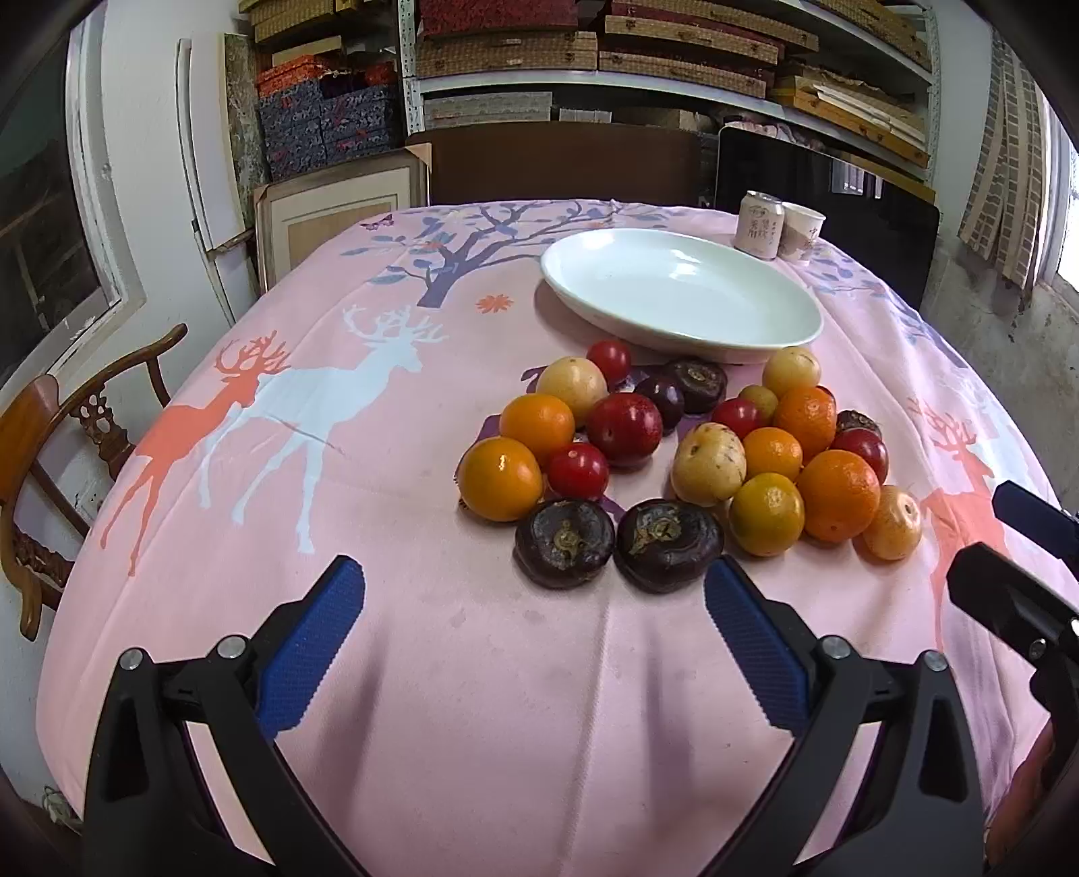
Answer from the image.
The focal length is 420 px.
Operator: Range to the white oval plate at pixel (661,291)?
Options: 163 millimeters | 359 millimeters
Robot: 359 millimeters
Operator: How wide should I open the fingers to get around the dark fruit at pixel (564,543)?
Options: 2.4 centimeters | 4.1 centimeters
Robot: 4.1 centimeters
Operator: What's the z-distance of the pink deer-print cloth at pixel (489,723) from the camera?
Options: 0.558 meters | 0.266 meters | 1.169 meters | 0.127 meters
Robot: 0.127 meters
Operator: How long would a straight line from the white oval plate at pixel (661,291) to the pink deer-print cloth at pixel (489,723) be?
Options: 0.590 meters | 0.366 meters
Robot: 0.366 meters
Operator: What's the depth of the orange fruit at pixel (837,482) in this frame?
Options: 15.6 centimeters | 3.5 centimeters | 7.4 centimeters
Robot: 15.6 centimeters
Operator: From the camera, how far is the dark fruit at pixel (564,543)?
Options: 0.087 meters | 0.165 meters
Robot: 0.165 meters
